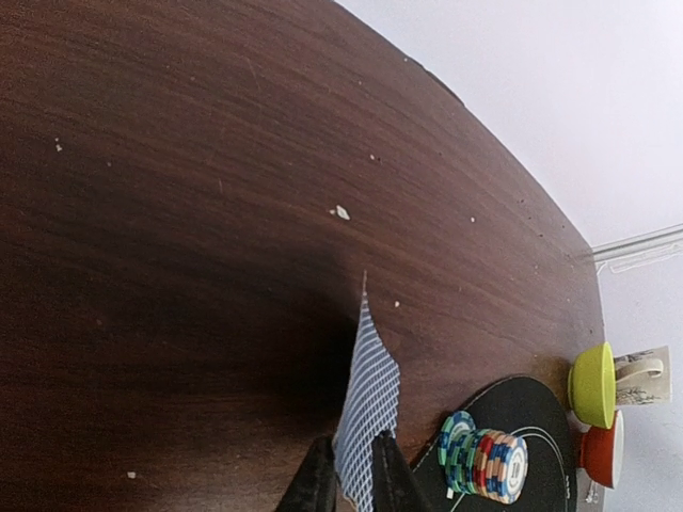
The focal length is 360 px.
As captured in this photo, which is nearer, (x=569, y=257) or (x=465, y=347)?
(x=465, y=347)

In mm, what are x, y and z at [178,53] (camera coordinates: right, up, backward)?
(-76, 93, -126)

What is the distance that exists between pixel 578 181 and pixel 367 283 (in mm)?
459

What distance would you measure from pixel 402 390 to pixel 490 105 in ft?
0.989

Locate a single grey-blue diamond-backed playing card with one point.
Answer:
[369,411]

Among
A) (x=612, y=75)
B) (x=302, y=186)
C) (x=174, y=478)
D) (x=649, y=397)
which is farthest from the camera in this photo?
(x=649, y=397)

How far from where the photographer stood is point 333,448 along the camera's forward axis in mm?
89

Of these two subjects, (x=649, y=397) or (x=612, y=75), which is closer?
(x=612, y=75)

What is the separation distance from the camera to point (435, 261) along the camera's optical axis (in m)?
0.220

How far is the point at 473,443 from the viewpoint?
174 mm

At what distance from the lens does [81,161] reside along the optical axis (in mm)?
95

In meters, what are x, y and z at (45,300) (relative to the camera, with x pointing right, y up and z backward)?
(-0.092, -0.010, -0.081)

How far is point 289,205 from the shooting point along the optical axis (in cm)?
15.2

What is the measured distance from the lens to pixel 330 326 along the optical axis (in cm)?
15.3

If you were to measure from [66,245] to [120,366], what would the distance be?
4.2 centimetres

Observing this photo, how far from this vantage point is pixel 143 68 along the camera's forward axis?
0.114 meters

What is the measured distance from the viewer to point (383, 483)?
0.229 feet

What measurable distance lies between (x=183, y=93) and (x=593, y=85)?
37.9 centimetres
